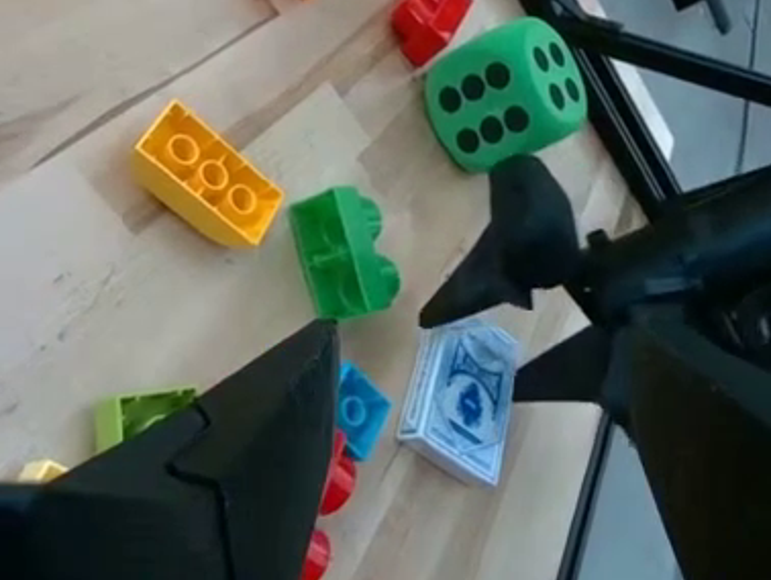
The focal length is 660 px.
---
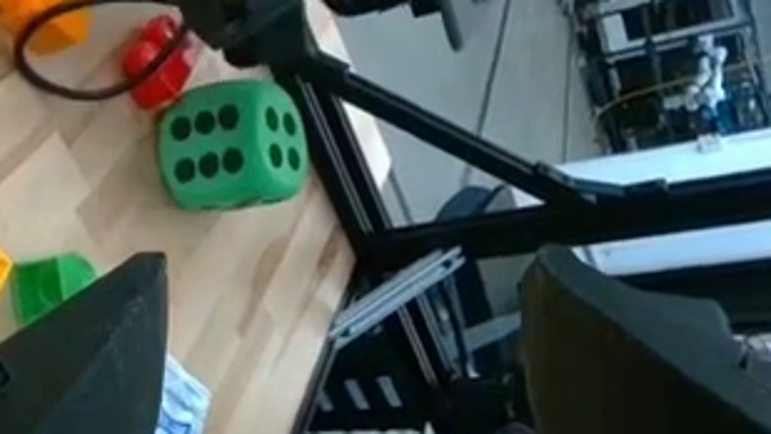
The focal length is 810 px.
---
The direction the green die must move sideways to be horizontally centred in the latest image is right.
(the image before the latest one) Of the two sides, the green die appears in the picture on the right.
